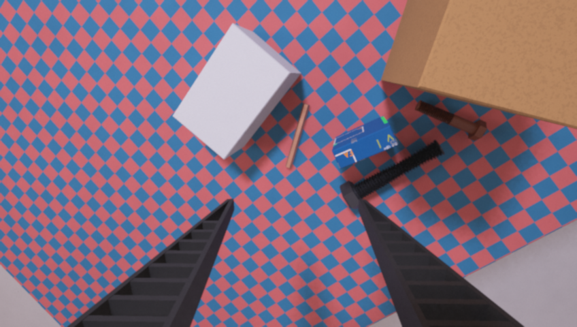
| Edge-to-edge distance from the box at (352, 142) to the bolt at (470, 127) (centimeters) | 2.6 |
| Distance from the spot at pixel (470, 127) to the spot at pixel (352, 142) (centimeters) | 10.8 |
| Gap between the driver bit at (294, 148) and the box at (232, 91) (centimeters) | 1.9 |
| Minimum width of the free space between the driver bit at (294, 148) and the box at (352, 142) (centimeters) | 3.2 |
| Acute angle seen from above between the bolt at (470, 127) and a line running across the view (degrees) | 22 |
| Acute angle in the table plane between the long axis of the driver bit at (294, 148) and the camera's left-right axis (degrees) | 74 |
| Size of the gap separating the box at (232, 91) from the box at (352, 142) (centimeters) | 6.4 |
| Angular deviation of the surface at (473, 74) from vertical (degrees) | 90 |
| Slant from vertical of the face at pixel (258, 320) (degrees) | 90 |
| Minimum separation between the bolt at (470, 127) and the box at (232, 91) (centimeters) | 10.7 |
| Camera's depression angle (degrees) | 71 |
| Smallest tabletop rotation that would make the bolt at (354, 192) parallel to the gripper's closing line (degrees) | 35 |
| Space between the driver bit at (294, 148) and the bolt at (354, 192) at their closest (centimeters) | 5.2 |
